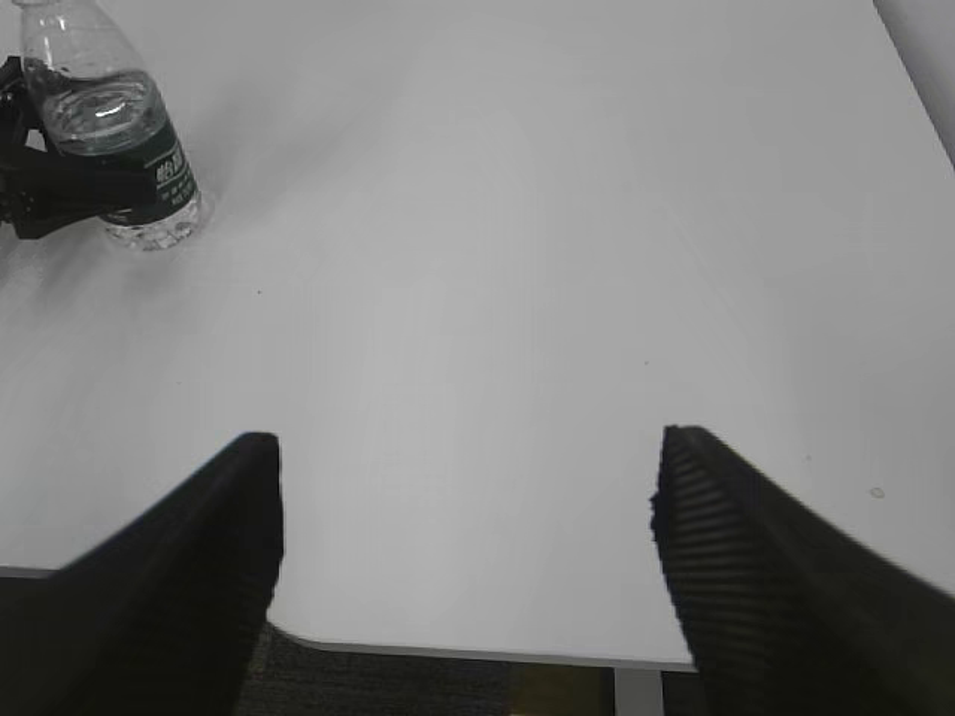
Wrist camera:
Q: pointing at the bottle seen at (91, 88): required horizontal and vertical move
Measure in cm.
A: left 18.5 cm / up 3.1 cm
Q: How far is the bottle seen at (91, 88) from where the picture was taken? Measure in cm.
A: 36.9 cm
